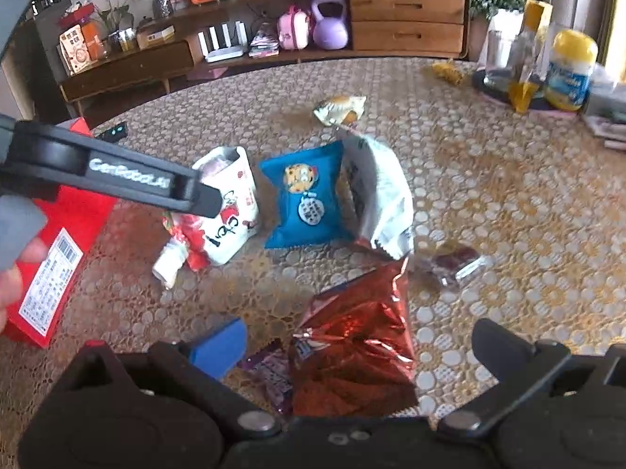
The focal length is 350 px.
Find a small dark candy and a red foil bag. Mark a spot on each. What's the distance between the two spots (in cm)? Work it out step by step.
Small dark candy: pixel (456, 264), depth ≈ 21.9 cm
Red foil bag: pixel (360, 333), depth ≈ 16.5 cm
Offset across the image ≈ 6.8 cm
Depth offset = 21.9 − 16.5 = 5.4 cm
Total distance = √(offset across the image² + depth offset²) = √(6.8² + 5.4²) = 8.7 cm
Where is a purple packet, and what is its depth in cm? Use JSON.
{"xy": [271, 370], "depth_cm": 19.3}
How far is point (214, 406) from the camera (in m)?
0.060
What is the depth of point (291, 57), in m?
1.516
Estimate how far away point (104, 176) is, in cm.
10.4
